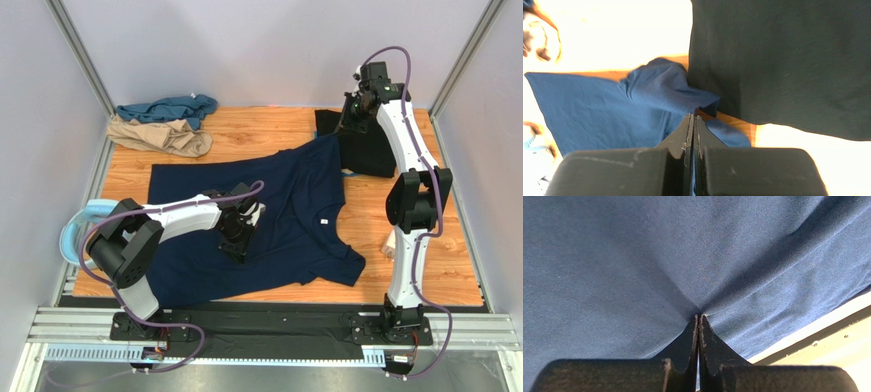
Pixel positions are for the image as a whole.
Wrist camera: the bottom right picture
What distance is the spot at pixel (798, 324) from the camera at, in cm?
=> ~19.1 cm.
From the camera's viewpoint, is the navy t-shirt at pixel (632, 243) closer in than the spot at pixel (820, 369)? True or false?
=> False.
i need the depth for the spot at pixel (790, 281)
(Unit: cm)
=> ~14.7 cm.
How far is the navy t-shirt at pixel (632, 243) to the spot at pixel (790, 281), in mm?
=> ~105 mm.
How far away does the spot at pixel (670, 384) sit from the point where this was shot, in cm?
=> ~3.7 cm.
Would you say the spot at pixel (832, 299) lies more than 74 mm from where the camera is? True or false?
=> True.
